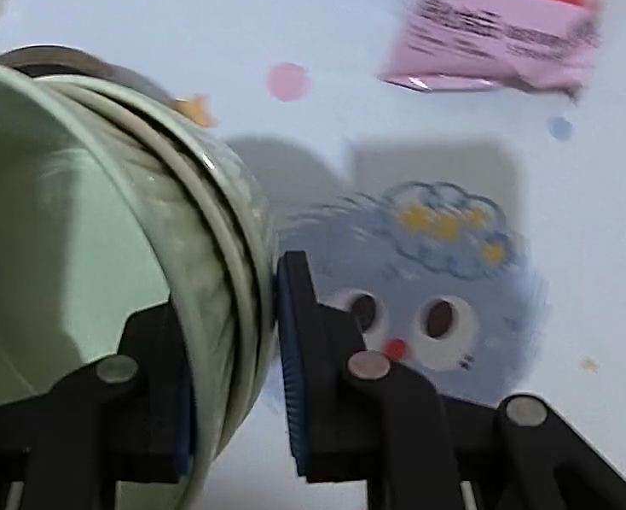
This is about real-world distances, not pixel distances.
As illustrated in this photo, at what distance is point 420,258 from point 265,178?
0.336ft

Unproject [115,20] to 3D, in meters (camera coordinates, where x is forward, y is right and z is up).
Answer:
(0.303, -0.130, 0.152)

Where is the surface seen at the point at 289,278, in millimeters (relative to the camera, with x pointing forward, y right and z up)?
(114, -5, -5)

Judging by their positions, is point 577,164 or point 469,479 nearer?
point 469,479

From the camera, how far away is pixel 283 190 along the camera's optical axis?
0.30m

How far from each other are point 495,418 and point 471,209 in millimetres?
237

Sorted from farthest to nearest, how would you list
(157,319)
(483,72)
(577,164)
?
(577,164) → (483,72) → (157,319)

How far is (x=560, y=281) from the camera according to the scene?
0.30 meters

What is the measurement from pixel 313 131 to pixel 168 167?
210 mm

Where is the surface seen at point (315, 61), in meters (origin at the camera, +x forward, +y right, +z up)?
(0.300, 0.003, 0.115)

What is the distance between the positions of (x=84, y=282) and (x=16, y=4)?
0.29m

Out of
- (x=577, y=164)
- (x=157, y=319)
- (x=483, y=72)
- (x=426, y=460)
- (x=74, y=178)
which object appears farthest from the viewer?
(x=577, y=164)

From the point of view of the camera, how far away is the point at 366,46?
29.8 cm

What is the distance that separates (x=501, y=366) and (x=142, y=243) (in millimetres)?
250

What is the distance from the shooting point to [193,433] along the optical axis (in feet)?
0.28

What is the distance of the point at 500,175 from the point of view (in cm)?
30.0

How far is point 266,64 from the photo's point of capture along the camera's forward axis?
301 millimetres

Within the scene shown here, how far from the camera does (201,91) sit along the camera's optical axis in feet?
1.00

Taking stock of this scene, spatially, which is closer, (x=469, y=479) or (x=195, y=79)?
(x=469, y=479)

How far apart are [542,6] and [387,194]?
137 millimetres

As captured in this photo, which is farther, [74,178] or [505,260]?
[505,260]

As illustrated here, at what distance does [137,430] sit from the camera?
2.89 inches

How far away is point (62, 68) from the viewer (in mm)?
256
